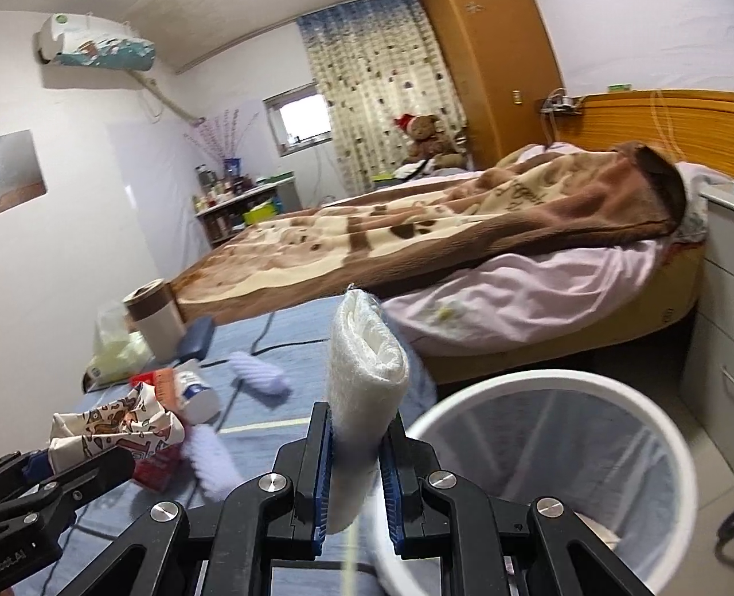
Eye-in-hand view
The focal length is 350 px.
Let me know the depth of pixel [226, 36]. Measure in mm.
~2151mm
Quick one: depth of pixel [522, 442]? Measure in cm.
~31.1cm
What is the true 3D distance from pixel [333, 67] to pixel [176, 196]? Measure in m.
~1.557m
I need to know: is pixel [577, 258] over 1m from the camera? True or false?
false
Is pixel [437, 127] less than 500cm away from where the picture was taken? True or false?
true
